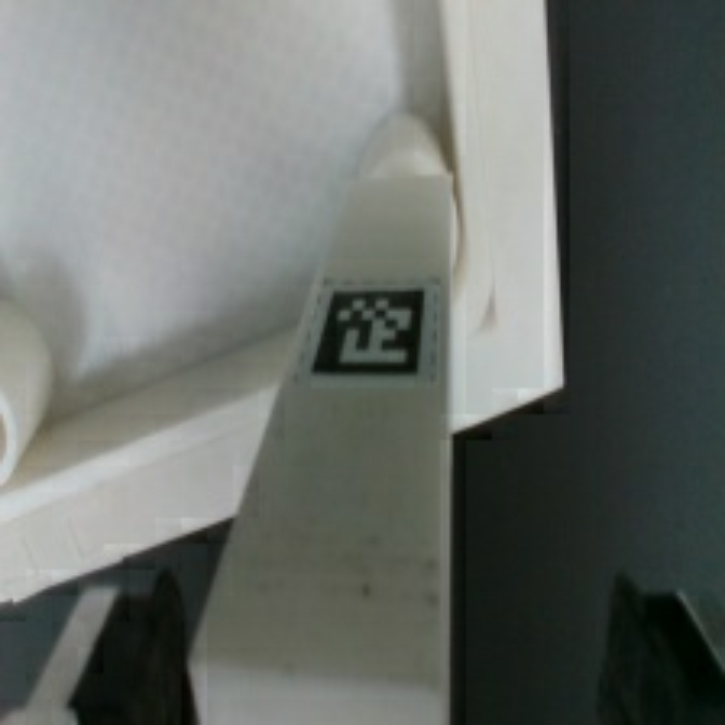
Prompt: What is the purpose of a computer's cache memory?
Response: Cache memory stores frequently used data so that the processor can access it quickly.

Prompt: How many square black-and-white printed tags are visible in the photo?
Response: There is one such tag visible.

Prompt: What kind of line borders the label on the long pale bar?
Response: The label is bordered by a thin dashed line.

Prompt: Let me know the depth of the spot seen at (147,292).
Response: About 20.3 centimetres

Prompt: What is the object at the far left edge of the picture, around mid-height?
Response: It is a white, rounded, hollow piece resembling a short tube, which is only partly in view.

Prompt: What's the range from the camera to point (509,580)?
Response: About 24.1 centimetres

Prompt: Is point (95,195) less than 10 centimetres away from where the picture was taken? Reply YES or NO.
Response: NO

